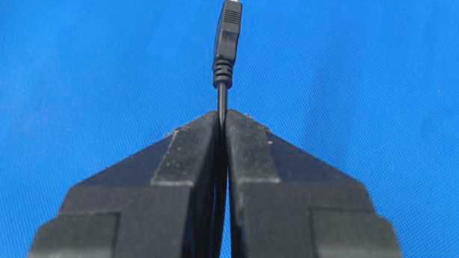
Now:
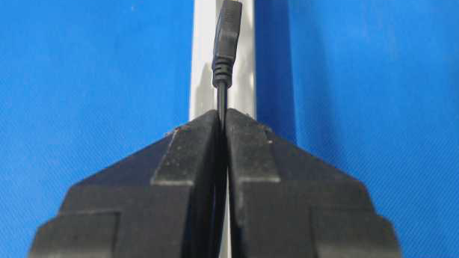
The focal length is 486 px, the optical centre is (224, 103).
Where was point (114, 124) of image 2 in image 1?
[419, 212]
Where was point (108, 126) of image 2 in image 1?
[412, 212]
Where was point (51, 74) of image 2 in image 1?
[356, 142]
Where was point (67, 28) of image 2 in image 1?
[373, 97]
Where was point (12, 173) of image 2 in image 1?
hidden
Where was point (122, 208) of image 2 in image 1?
on the gripper
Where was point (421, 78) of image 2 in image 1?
out of view
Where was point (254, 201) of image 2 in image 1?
on the gripper
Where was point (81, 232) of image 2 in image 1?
on the gripper
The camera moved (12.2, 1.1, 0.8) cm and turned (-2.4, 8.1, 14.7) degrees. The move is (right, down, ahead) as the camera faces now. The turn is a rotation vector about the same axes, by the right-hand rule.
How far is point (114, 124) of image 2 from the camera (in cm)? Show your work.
In image 1: (419, 212)
Lens distortion: small
With the camera's turn undone = (419, 212) rotated by (2.4, -8.1, -14.7) degrees = (360, 145)
Disparity in x = 360 - 114 = 246 px
Pixels from centre = 360 - 224 = 136 px
Depth = (focal length * move right - pixels from centre * move ahead) / disparity = (486 * 12.2 - 136 * 0.8) / 246 = (5929.2 - 108.8) / 246 = 5820.4 / 246 = 23.7 cm
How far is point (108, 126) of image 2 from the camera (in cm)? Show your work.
In image 1: (412, 212)
Lens distortion: small
With the camera's turn undone = (412, 212) rotated by (2.4, -8.1, -14.7) degrees = (354, 147)
Disparity in x = 354 - 108 = 246 px
Pixels from centre = 354 - 224 = 130 px
Depth = (focal length * move right - pixels from centre * move ahead) / disparity = (486 * 12.2 - 130 * 0.8) / 246 = (5929.2 - 104) / 246 = 5825.2 / 246 = 23.7 cm
